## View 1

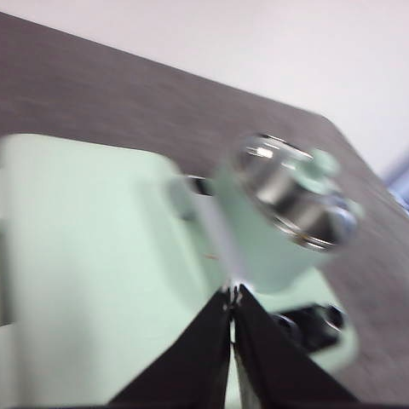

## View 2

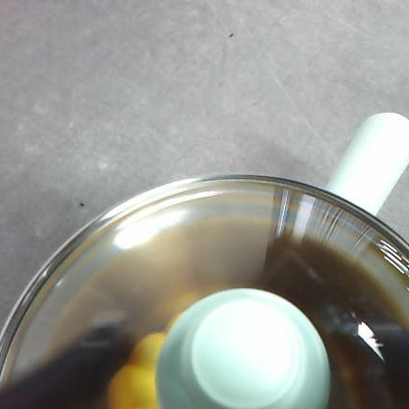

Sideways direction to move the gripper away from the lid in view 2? Left
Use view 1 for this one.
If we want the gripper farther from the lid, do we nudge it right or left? Left
